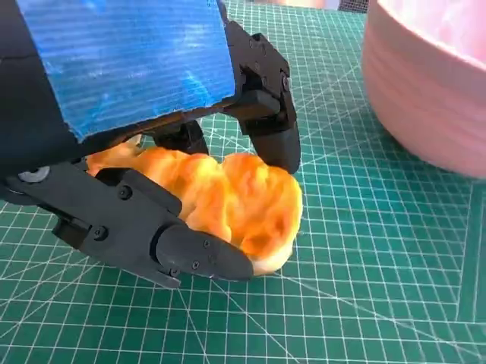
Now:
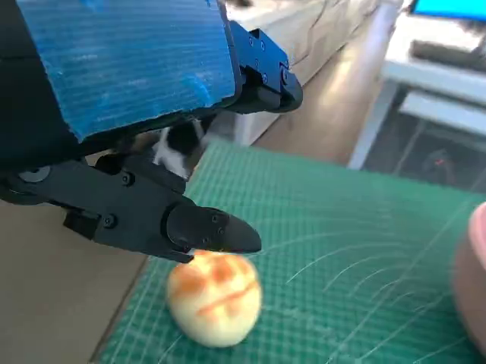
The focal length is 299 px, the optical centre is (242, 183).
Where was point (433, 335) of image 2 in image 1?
[352, 133]
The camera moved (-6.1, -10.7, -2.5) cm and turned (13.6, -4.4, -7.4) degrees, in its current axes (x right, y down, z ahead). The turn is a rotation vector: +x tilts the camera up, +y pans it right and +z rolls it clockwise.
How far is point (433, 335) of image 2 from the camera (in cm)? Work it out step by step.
Match in image 1: (352, 133)
Lens distortion: small
Corrected for the turn = (352, 133) rotated by (-13.6, 4.4, 7.4) degrees = (379, 220)
Disparity in y = 220 - 335 = -115 px
Pixels from centre = 220 - 183 = 37 px
Depth = (focal length * move down - pixels from centre * move ahead) / disparity = (299 * (-10.7) - 37 * (-2.5)) / (-115) = (-3199.3 - (-92.5)) / (-115) = -3106.8 / (-115) = 27.0 cm
